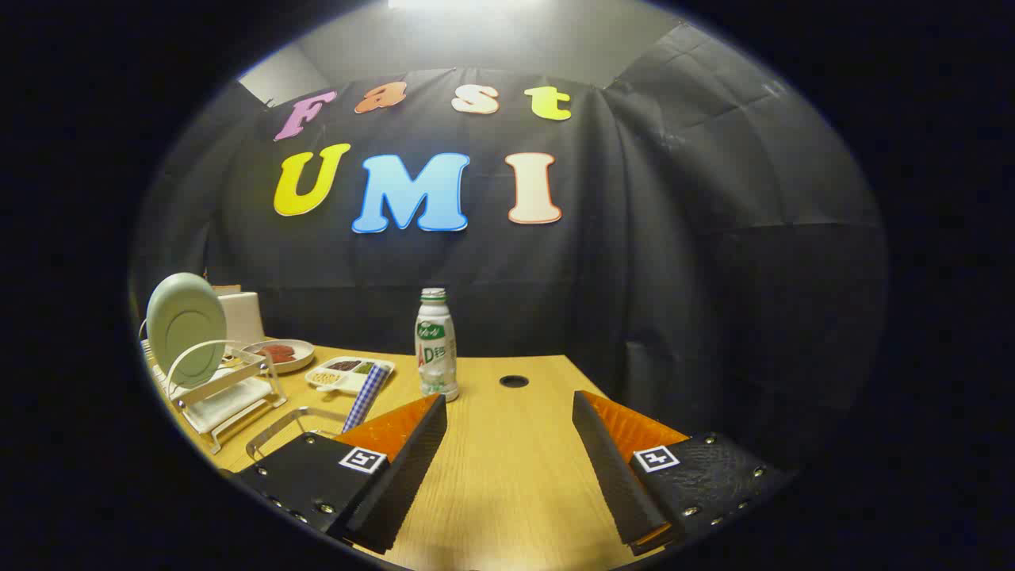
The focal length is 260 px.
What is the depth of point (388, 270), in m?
0.669
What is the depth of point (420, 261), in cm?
69.4
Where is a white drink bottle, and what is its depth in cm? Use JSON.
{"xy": [436, 345], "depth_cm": 34.3}
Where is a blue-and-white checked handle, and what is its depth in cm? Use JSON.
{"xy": [366, 398], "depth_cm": 14.1}
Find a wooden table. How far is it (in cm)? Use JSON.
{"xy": [507, 468], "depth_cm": 19.8}
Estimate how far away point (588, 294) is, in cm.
76.5
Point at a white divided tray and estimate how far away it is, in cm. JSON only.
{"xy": [347, 371], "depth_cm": 38.4}
